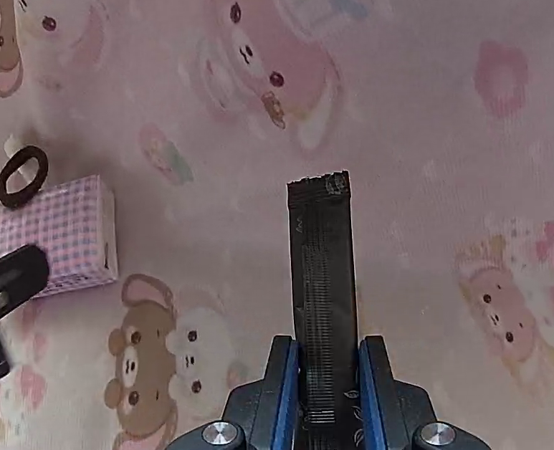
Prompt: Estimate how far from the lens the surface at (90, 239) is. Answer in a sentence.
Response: The surface at (90, 239) appears at a camera distance of 7.9 inches.

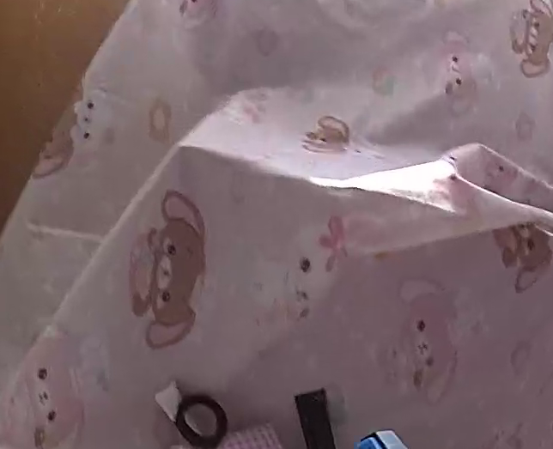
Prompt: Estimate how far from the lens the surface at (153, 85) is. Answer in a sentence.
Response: The surface at (153, 85) appears at a camera distance of 16.6 inches.

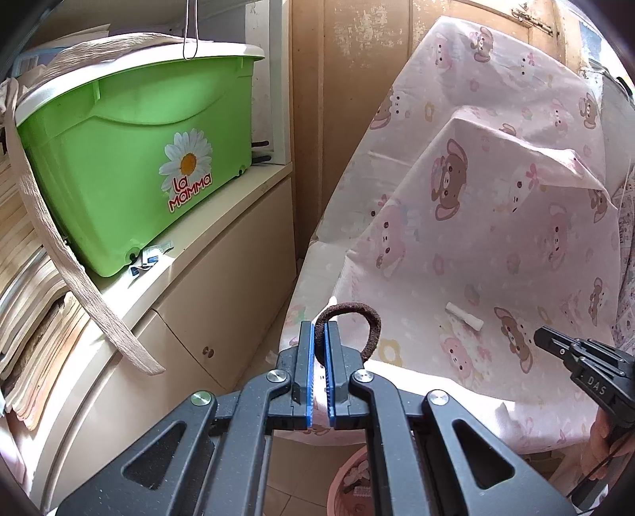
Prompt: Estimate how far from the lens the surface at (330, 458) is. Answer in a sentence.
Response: The surface at (330, 458) appears at a camera distance of 17.6 inches.

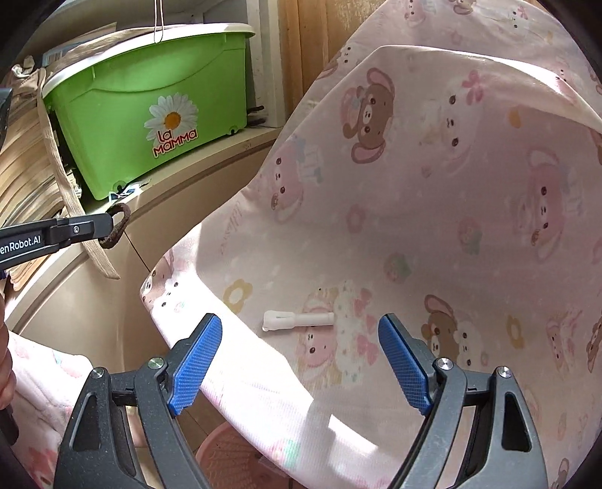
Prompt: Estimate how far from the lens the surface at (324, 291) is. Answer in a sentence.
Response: The surface at (324, 291) appears at a camera distance of 7.6 inches.

